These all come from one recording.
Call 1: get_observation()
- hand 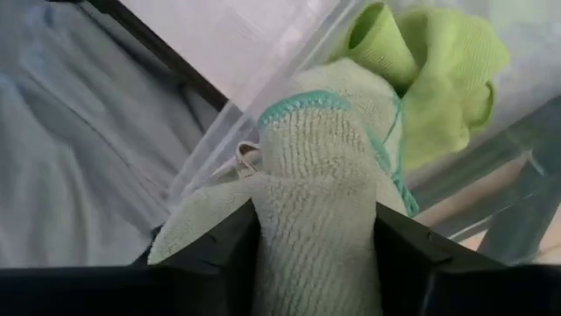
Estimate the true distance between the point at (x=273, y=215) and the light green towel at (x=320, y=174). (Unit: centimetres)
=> 1.8 centimetres
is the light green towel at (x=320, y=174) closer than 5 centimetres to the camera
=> no
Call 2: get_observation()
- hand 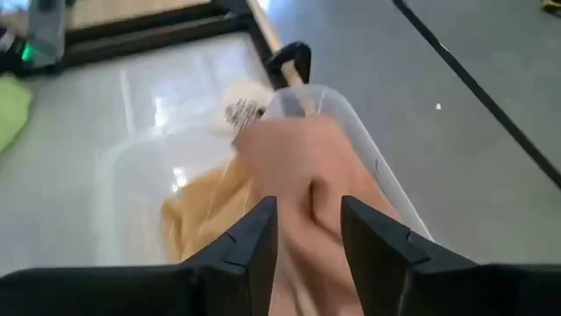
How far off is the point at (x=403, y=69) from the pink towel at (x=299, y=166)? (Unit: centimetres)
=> 146.7 centimetres
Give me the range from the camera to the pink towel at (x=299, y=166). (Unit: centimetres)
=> 20.1 centimetres
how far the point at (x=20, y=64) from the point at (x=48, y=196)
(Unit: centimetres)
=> 21.9 centimetres
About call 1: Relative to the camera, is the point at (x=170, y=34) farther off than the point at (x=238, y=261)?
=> yes
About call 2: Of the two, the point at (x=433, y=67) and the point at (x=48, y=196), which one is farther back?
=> the point at (x=433, y=67)
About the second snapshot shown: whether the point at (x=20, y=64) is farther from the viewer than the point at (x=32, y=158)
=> yes
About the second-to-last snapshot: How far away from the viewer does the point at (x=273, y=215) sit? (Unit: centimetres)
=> 8.3 centimetres
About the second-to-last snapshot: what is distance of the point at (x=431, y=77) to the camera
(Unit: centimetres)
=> 16.6 centimetres
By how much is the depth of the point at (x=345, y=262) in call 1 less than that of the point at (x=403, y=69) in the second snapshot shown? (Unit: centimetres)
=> 137.9 centimetres
